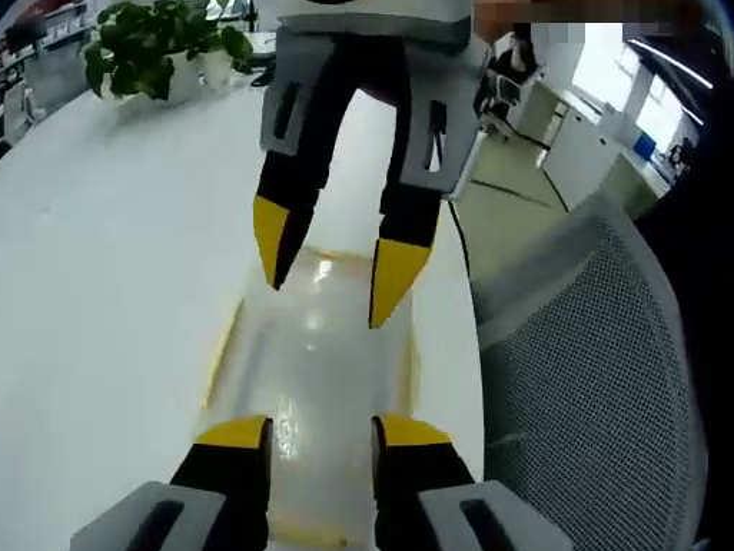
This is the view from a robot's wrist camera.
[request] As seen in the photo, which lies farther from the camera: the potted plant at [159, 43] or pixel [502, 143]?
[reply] Pixel [502, 143]
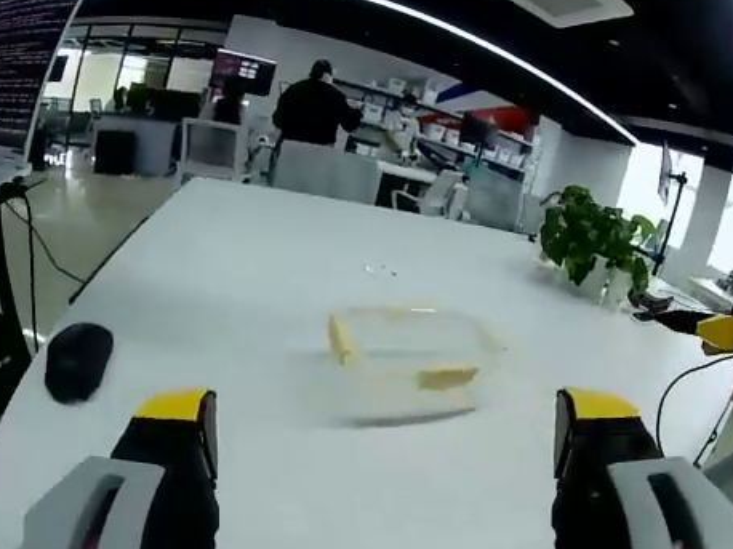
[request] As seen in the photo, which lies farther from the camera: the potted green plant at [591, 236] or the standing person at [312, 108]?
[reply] The standing person
